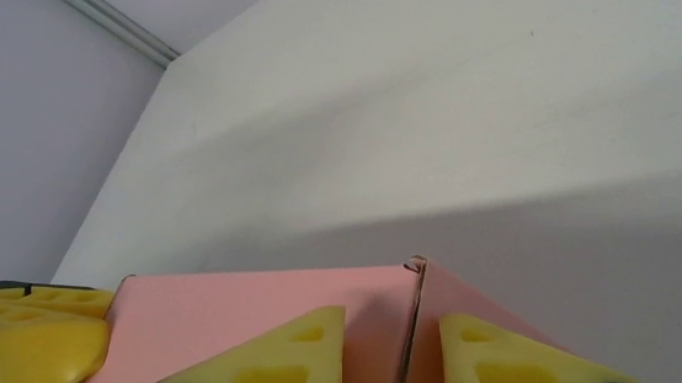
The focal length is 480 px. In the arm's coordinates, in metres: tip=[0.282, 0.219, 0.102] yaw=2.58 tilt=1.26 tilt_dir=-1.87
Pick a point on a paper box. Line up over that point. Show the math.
Paper box: pixel (260, 303)
Going straight down, the gripper lands at: (389, 331)
Gap right in the picture ≈ -0.040 m
Gap up in the picture ≈ 0.016 m
Picture right, in the arm's axes = (cos(yaw), sin(yaw)) = (cos(2.58), sin(2.58)) = (-0.846, 0.533)
Picture up, in the arm's axes = (-sin(yaw), cos(yaw)) = (-0.533, -0.846)
Move = gap right × picture right + gap up × picture up = -0.040 × (-0.846, 0.533) + 0.016 × (-0.533, -0.846) = (0.025, -0.035) m
Goal = tip + move = (0.282, 0.219) + (0.025, -0.035) = (0.307, 0.184) m
Length of the move = √(0.025² + (-0.035)²) = 0.043 m
Lined up to begin with (within 0.02 m)? 0.043 ≥ 0.02, so no
